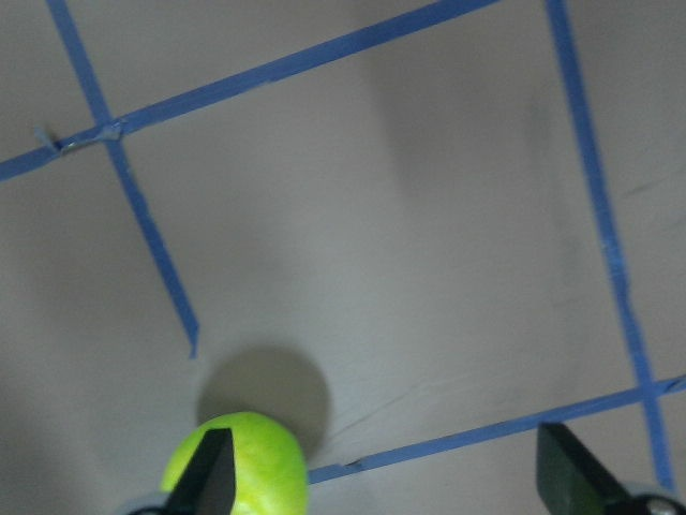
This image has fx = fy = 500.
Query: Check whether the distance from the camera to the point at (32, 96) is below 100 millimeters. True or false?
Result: False.
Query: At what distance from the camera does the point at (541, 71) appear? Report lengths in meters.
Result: 0.251
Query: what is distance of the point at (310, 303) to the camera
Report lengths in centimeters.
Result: 28.8
